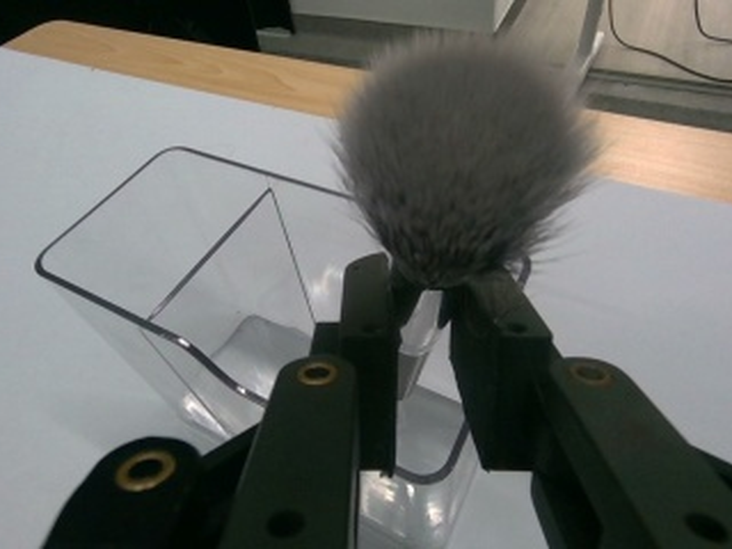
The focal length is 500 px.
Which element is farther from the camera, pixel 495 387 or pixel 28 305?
pixel 28 305

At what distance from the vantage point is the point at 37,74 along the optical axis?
17.53 inches

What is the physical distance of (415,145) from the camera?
0.246 ft

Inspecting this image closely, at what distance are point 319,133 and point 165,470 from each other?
0.309 m

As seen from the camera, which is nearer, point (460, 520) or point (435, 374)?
point (460, 520)

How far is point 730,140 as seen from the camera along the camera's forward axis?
0.326 m

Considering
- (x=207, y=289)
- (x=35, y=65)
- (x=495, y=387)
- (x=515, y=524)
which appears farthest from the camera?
(x=35, y=65)

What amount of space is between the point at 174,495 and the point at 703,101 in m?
1.739

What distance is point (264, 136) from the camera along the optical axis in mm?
348

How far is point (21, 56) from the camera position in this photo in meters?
0.474

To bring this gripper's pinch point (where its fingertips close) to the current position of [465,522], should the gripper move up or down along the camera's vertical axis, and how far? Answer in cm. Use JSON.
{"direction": "down", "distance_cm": 8.4}

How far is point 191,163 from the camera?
0.554 feet

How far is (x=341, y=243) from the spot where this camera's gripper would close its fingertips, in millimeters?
60

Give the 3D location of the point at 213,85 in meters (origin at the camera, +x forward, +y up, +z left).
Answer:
(0.442, 0.168, 0.135)

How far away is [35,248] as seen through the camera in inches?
11.80

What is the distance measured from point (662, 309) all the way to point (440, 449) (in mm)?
124

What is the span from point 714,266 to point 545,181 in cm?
22.1

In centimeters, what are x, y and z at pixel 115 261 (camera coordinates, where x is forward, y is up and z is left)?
(16.3, 0.4, 8.1)

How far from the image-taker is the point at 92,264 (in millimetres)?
156

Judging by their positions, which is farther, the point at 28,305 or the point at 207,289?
the point at 28,305

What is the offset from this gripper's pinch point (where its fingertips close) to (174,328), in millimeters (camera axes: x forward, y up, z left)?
(37, -10, 68)

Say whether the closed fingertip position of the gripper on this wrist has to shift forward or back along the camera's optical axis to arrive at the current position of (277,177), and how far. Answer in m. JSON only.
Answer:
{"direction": "forward", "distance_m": 0.043}

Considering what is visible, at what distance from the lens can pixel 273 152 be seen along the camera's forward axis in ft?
1.102

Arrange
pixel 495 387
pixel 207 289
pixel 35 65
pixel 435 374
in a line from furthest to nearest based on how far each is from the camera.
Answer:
pixel 35 65
pixel 435 374
pixel 207 289
pixel 495 387

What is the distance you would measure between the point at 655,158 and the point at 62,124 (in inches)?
16.99

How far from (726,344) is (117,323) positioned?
23.9 cm

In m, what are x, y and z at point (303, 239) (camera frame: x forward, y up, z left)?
(0.174, 0.012, 0.022)
